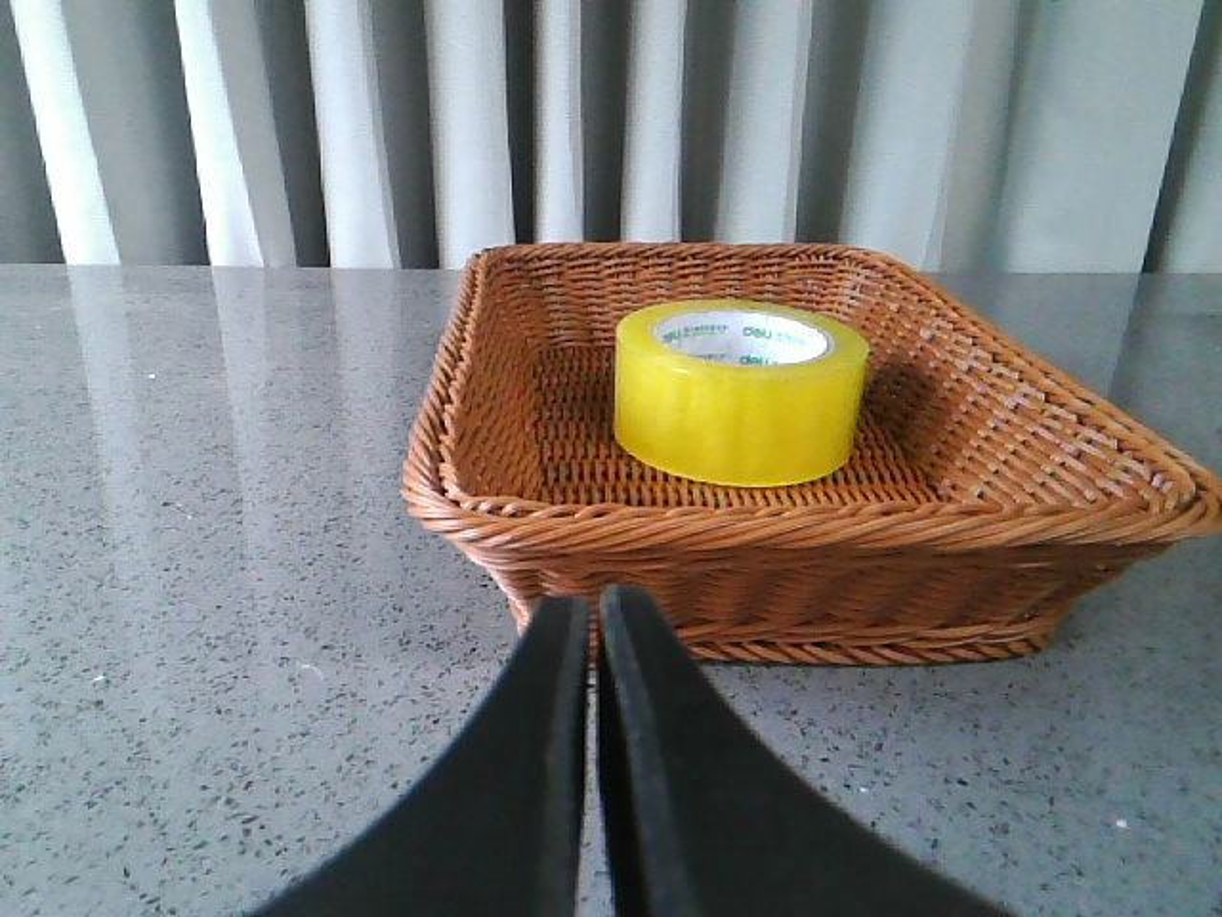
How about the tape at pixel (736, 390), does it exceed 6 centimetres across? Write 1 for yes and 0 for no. 1
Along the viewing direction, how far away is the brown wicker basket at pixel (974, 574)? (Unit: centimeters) 27.5 centimetres.
